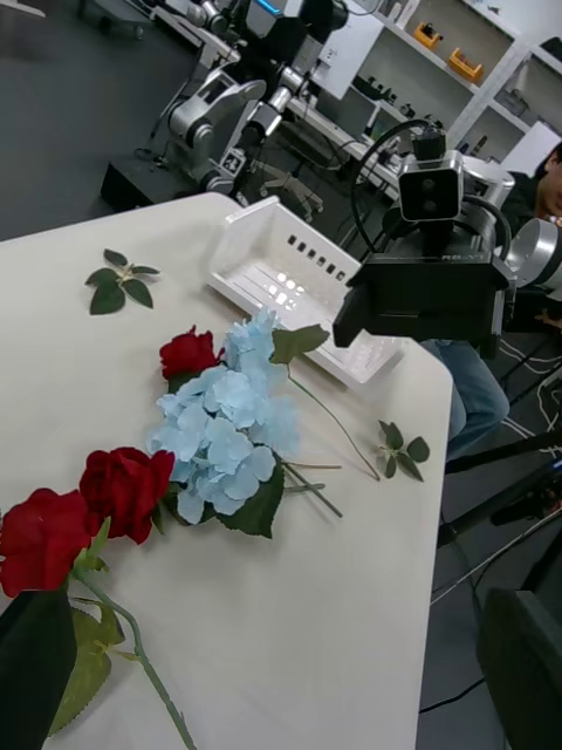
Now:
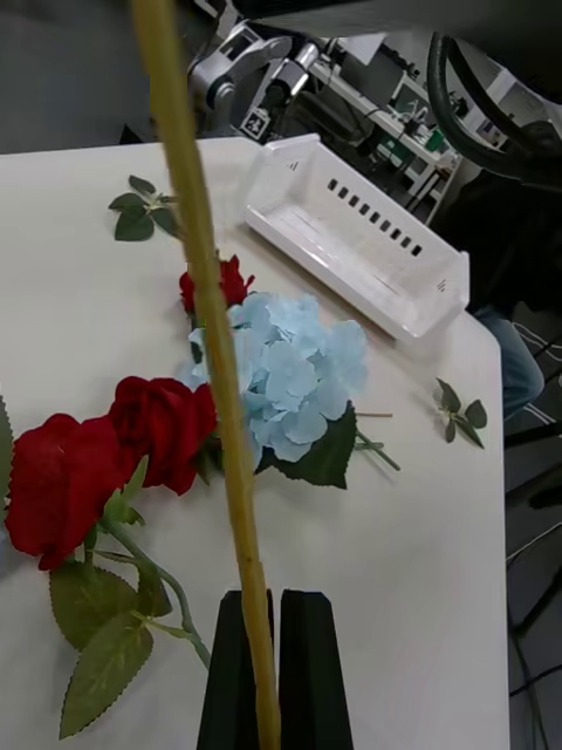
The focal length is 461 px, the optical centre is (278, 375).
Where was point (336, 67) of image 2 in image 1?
[313, 99]
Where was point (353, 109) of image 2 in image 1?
[329, 140]
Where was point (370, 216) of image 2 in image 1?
[326, 267]
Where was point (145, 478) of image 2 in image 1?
[109, 534]
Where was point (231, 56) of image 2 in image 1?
[208, 100]
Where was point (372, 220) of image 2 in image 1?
[329, 271]
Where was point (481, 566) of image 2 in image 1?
[408, 590]
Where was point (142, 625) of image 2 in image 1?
[102, 651]
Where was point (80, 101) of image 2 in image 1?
[66, 138]
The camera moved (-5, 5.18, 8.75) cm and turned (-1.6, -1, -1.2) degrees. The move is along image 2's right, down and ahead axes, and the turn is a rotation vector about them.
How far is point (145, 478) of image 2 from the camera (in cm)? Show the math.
Match in image 1: (109, 534)
Lens distortion: small
Without the rotation = (109, 534) rotated by (1.6, 1, 1.2) degrees = (116, 515)
Disparity in y = 515 - 478 = 37 px
Pixels from centre = 515 - 375 = 140 px
Depth = (focal length * move down - pixels from centre * move ahead) / disparity = (461 * 5.18 - 140 * 8.75) / 37 = (2387.98 - 1225) / 37 = 1162.98 / 37 = 31.4 cm
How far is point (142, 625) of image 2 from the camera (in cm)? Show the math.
Match in image 1: (102, 651)
Lens distortion: small
Without the rotation = (102, 651) rotated by (1.6, 1, 1.2) degrees = (108, 629)
Disparity in x = 108 - 142 = -34 px
Pixels from centre = 108 - 278 = -170 px
Depth = (focal length * move right - pixels from centre * move ahead) / disparity = (461 * (-5) - (-170) * 8.75) / (-34) = (-2305 - (-1487.5)) / (-34) = -817.5 / (-34) = 24.0 cm
